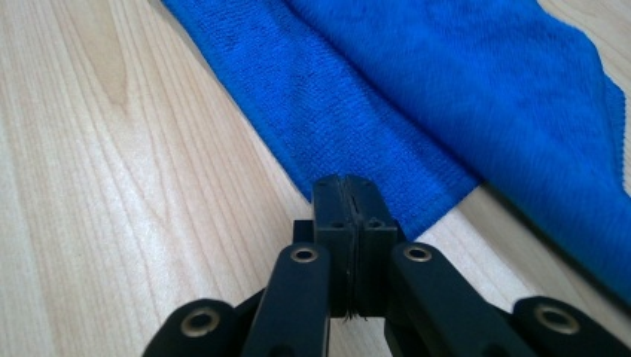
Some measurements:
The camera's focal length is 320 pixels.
(1) Check whether the distance from the camera to the spot at x=24, y=204 exceeds 5cm.
Solution: Yep.
(2) Is distance camera to the bench at pixel x=112, y=185 smaller than 20cm?
Solution: Yep.
(3) So how far away from us is the spot at x=188, y=299 in this picture? I need it in centimetres. Round it.
Solution: 10cm.
(4) Please tell me the depth of the blue cloth at pixel x=417, y=82 as seen from the camera. I need it in centimetres. Round it.
Solution: 13cm.
(5) How far off is the spot at x=448, y=225 from whoever took this picture? I need it in centimetres. Round it.
Solution: 12cm.
